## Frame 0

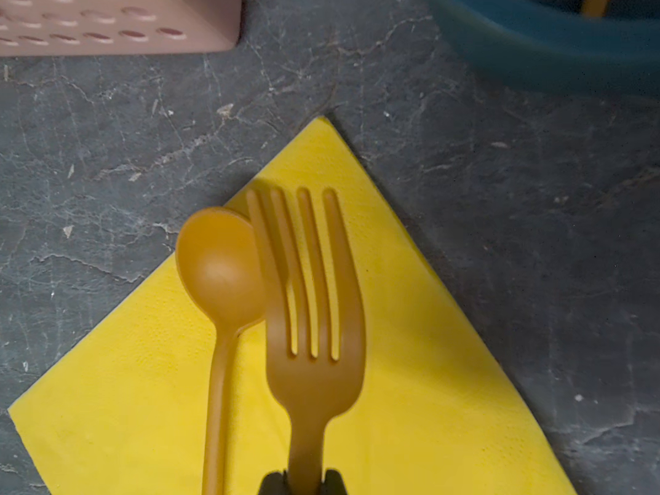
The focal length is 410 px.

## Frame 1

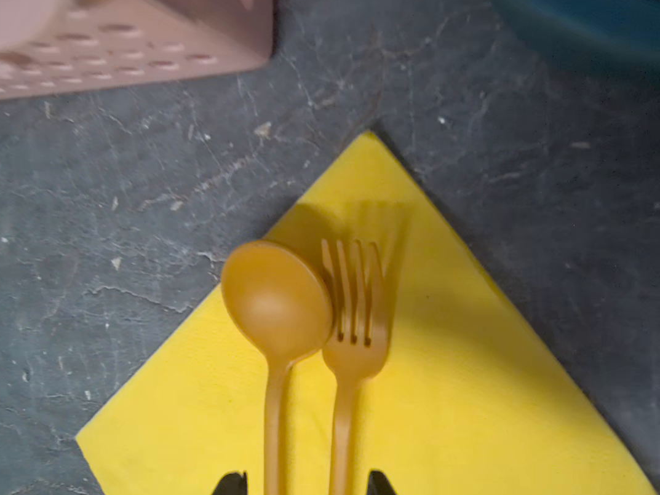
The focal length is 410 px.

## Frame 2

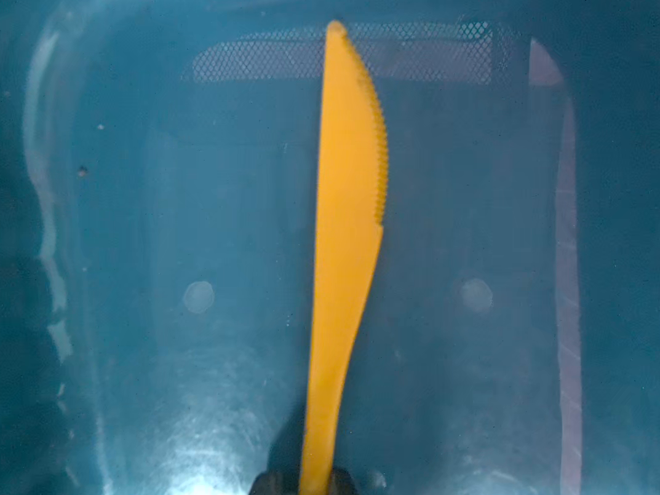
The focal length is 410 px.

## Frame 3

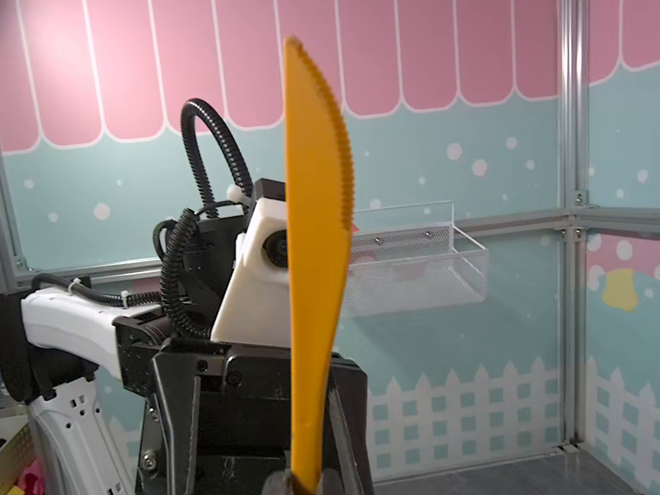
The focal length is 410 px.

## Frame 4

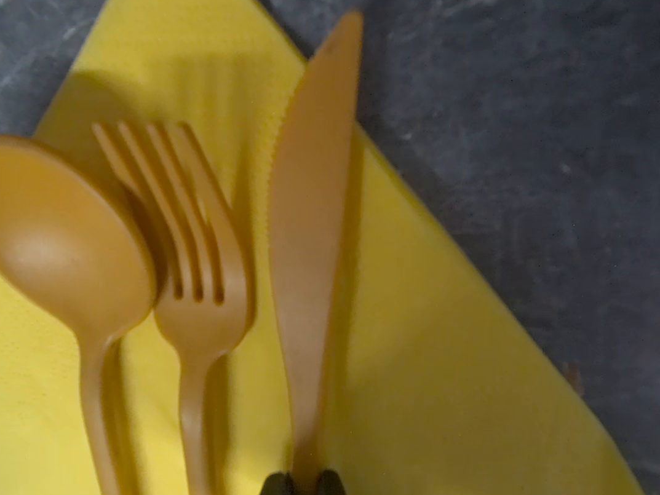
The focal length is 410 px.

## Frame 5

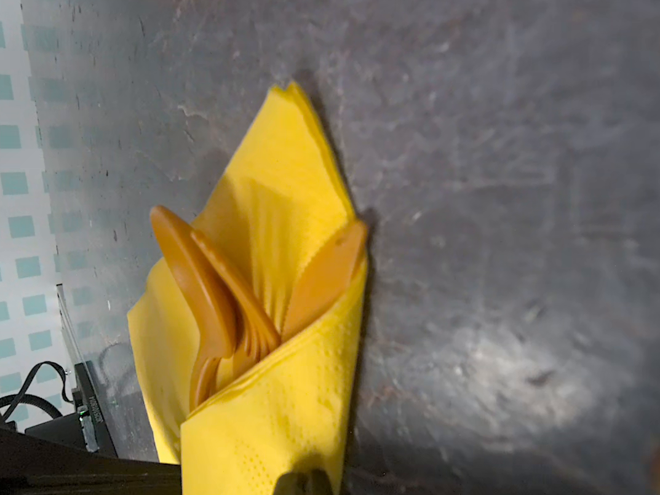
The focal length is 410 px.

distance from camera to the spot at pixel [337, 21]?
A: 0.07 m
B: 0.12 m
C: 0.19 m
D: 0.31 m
A
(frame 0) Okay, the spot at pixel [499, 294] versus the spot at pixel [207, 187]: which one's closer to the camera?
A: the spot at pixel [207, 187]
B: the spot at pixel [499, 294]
B
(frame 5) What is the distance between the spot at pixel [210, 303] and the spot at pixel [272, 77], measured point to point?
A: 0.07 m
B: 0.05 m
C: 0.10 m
B
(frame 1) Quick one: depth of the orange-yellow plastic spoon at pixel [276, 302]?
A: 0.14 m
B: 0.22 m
A
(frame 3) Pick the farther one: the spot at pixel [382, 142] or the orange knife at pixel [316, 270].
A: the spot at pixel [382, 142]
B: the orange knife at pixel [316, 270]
A
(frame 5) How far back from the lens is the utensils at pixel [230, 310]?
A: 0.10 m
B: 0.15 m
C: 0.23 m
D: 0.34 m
A
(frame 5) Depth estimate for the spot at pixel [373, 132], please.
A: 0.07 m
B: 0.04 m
A
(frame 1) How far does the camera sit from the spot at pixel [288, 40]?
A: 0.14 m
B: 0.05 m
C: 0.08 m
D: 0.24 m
A
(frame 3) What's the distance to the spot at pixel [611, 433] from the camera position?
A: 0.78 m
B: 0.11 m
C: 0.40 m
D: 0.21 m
A
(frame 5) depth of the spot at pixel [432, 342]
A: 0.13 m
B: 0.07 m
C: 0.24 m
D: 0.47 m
B
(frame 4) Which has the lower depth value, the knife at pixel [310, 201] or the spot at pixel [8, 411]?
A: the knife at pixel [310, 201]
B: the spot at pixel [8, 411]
A
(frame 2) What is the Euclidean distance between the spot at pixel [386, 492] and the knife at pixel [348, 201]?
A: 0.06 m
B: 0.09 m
A
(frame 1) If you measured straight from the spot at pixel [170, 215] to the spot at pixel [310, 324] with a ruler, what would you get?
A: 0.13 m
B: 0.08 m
B
